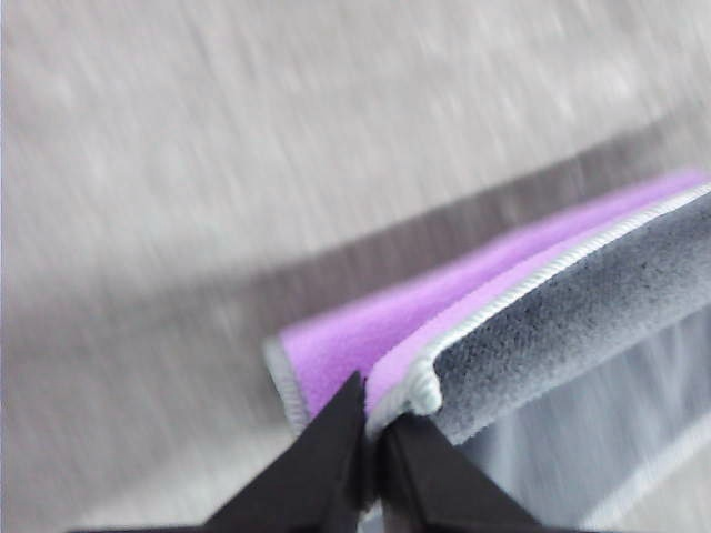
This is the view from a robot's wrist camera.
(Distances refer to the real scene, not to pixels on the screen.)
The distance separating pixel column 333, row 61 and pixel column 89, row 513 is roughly 6.7 inches.
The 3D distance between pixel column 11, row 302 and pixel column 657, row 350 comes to 9.9 inches.
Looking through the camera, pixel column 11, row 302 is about 5.5 inches away.
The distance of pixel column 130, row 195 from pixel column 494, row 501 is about 5.4 inches.
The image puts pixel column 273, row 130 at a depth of 7.1 inches.
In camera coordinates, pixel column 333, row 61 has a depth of 7.6 inches.
